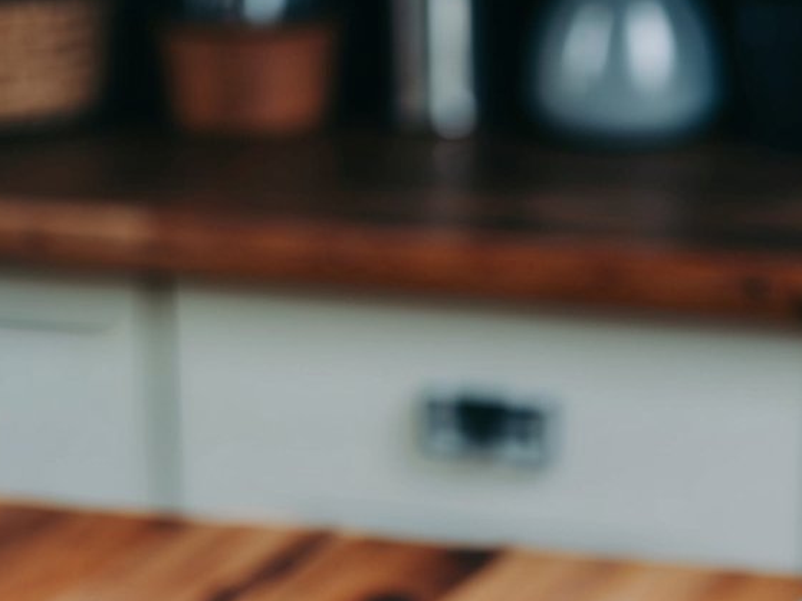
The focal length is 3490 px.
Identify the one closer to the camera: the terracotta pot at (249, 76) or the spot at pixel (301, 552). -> the spot at pixel (301, 552)
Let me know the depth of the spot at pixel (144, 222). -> 1.77 metres
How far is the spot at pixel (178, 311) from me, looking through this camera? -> 1.81 metres
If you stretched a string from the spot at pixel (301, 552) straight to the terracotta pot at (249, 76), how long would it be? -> 0.81 metres
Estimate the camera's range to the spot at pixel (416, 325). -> 1.76 metres
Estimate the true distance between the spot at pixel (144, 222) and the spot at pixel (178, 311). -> 0.06 metres
